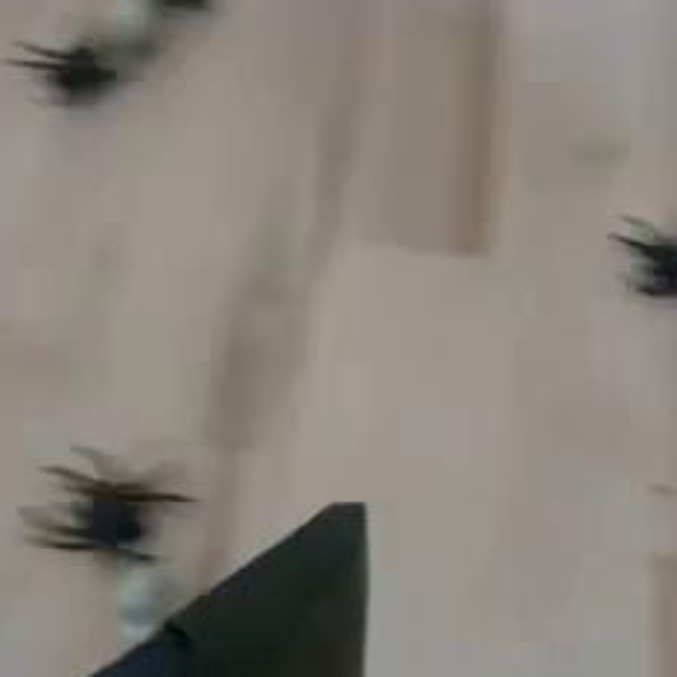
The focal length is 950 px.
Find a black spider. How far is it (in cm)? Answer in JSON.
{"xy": [97, 520], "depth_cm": 21.3}
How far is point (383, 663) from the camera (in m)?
0.205
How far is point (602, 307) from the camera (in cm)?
25.4
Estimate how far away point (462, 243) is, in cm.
25.9
